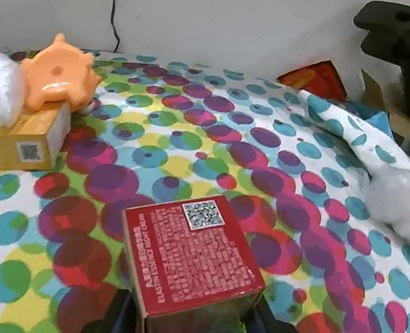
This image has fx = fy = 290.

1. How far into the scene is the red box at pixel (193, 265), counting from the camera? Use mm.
Around 93 mm
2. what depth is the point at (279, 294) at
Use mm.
Around 136 mm
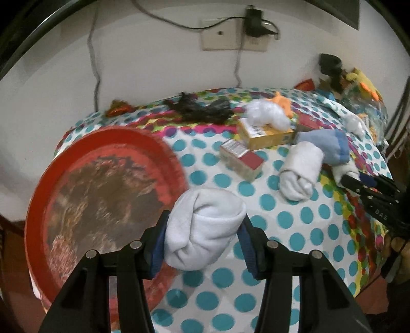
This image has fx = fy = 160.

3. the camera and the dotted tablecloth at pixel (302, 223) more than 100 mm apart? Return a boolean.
True
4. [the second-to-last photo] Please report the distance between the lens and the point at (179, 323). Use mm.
Around 86 mm
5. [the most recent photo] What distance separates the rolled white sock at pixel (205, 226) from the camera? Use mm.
Around 91 mm
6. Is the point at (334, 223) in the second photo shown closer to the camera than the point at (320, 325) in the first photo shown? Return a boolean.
False
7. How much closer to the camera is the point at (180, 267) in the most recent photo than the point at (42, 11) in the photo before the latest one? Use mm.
200 mm
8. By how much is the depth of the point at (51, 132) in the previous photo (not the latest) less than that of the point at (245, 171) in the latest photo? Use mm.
36 mm
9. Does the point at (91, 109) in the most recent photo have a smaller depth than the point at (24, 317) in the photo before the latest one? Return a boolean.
False
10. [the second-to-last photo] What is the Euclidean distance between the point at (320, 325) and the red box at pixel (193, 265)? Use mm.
Around 86 mm
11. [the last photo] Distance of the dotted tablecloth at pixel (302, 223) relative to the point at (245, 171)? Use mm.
Around 107 mm
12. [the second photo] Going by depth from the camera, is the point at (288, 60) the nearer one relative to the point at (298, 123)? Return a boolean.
False
